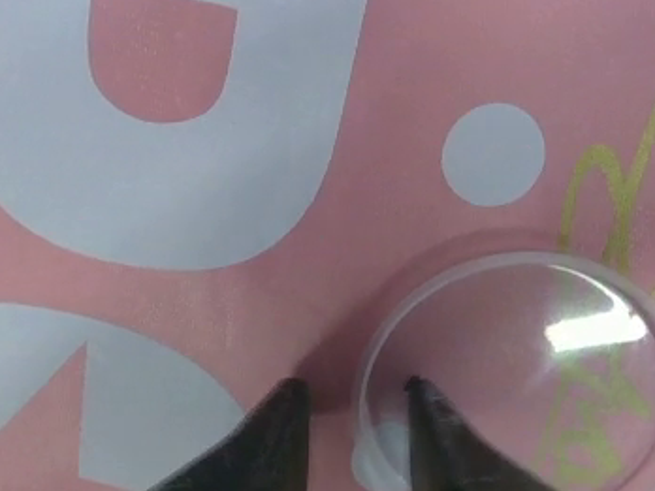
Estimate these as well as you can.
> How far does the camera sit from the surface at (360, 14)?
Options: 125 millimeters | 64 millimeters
125 millimeters
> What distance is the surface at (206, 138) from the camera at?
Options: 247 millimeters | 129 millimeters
129 millimeters
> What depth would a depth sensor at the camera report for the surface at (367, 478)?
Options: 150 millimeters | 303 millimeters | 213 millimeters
150 millimeters
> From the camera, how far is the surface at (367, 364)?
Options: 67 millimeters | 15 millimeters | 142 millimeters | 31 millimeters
142 millimeters
